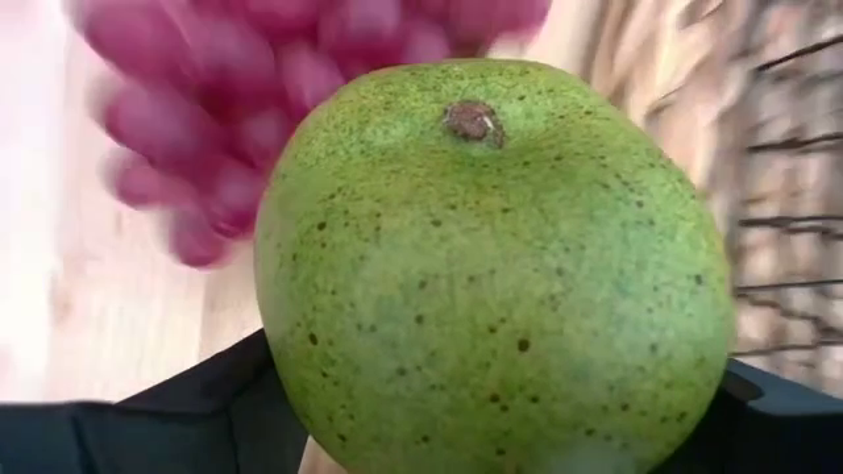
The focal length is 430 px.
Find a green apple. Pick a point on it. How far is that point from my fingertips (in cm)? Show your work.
Where the fingertips would meet: at (459, 313), depth: about 10.9 cm
Green apple: at (494, 265), depth: about 5.3 cm
Ahead = object depth - fingertip depth = 5.3 - 10.9 = -5.6 cm
Right of the fingertips: about -0.1 cm
Down from the fingertips: about -1.5 cm
Distance = sqrt(ahead^2 + right^2 + down^2) = sqrt((-5.6)^2 + (-0.1)^2 + (-1.5)^2) = 5.8 cm
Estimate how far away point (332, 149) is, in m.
0.07
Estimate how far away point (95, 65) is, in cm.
12.8
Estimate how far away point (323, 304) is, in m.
0.06
